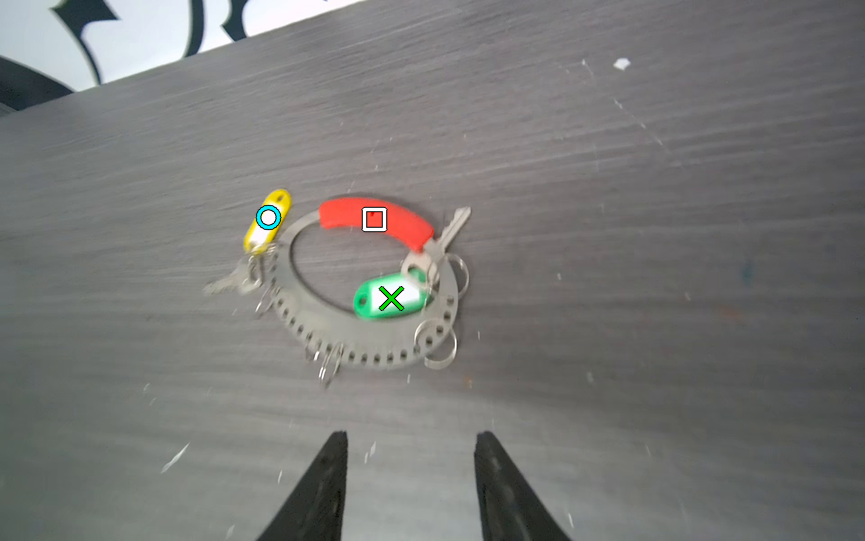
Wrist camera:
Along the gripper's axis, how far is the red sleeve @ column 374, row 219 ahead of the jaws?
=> Approximately 122 millimeters.
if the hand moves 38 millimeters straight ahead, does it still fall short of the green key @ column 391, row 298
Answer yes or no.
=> Yes.
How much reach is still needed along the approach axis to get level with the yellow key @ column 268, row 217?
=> Approximately 152 millimeters.
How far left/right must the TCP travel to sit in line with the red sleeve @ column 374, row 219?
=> 21 millimeters to the left.
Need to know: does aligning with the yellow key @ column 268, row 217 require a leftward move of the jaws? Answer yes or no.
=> Yes.
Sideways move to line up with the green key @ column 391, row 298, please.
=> 10 millimeters to the left.
